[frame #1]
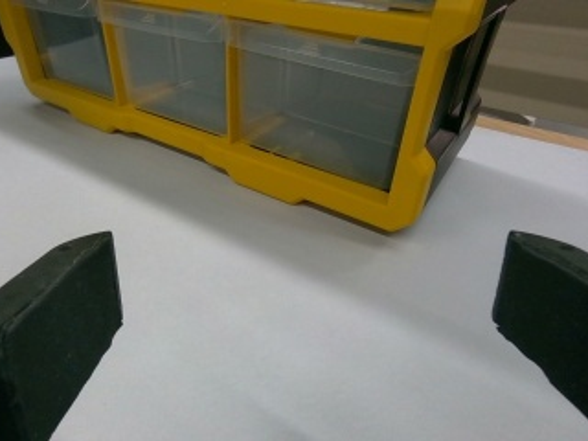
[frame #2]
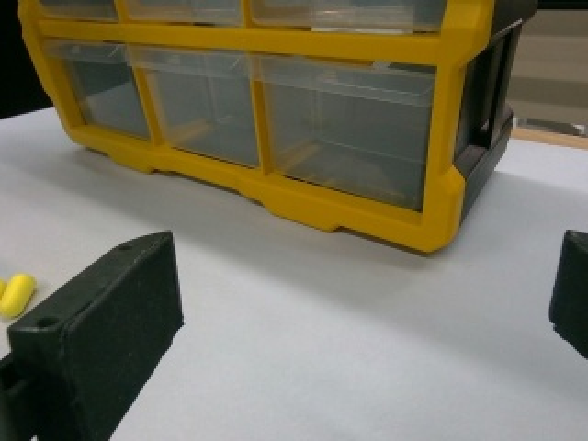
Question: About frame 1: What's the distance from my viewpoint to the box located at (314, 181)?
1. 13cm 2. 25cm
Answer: 2

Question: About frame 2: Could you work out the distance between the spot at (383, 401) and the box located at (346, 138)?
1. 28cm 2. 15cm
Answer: 2

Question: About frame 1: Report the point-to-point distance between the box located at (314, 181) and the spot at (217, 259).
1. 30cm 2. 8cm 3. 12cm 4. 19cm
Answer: 2

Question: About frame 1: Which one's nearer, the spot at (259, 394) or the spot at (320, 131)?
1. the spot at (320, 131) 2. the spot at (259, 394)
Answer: 2

